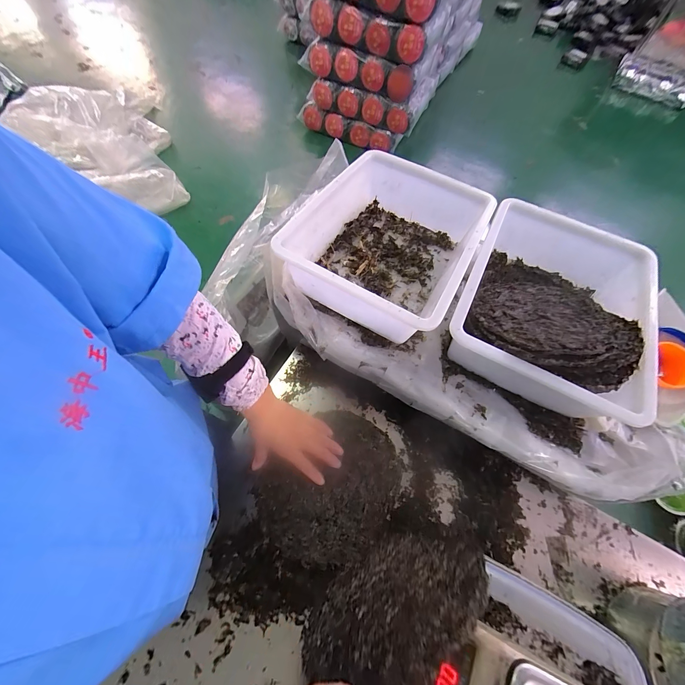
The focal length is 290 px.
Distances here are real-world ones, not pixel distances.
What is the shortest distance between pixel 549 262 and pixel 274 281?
0.576 metres

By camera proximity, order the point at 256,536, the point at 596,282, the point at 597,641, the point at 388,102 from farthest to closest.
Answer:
the point at 388,102
the point at 596,282
the point at 256,536
the point at 597,641

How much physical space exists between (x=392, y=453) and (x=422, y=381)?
0.145m

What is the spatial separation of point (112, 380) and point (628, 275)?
81.5 centimetres

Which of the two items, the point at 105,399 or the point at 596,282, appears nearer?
the point at 105,399

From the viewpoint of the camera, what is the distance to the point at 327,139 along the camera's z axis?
2259 millimetres

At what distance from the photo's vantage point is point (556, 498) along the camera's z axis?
59.9 centimetres

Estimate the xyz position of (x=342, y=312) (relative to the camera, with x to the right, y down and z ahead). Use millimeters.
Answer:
(0, -54, 522)

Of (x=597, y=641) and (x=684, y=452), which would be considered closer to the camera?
(x=597, y=641)

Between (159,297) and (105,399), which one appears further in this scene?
(159,297)

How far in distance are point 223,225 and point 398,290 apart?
159.8 cm

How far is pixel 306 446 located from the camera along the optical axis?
0.462 m

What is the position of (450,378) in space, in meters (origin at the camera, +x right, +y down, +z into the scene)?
(0.184, 0.061, 0.501)

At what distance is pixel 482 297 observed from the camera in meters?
0.514

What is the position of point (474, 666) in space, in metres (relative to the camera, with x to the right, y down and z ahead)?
(0.130, 0.318, 0.288)

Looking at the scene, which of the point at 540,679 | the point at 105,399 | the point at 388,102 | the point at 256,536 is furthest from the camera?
the point at 388,102

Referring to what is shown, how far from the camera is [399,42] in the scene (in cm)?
168.0

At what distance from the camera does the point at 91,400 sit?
18.3 cm

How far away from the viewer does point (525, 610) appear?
0.384 metres

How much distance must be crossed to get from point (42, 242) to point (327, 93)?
2429 millimetres

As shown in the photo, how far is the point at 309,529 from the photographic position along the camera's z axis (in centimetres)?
45.4

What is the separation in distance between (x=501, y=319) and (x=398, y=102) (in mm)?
2176

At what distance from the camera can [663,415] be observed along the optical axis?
0.503 meters
